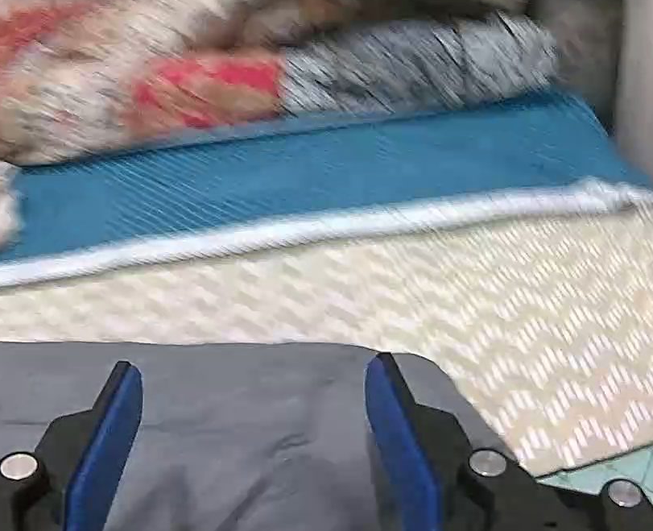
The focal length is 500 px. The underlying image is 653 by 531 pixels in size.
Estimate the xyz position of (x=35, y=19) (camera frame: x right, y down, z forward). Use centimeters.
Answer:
(-74.5, -64.9, 101.2)

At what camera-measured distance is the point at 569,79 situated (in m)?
0.795

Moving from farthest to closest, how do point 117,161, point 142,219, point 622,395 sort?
point 117,161 > point 142,219 > point 622,395

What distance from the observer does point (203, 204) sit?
0.567m

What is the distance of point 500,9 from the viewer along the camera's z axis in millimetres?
726

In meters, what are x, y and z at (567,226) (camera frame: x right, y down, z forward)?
(0.245, -0.037, 0.457)

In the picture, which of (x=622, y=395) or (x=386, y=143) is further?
(x=386, y=143)

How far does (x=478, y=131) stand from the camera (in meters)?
0.655

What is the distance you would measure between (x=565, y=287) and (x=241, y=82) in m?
0.548

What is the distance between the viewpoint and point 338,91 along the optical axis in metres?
0.725

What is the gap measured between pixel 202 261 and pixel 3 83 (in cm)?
61.4

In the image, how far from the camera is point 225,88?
2.309 feet

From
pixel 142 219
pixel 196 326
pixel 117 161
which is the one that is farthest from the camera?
pixel 117 161

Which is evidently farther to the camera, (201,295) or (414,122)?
(414,122)

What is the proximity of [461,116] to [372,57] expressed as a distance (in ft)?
0.548

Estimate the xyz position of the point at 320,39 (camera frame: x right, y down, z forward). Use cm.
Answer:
(-0.2, -37.1, 75.6)

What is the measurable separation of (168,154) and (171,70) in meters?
0.148

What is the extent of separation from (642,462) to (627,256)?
0.737ft

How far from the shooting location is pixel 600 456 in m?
0.255

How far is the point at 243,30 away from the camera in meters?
0.744

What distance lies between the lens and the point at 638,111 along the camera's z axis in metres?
0.700

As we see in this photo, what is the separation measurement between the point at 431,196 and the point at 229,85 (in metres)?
0.369
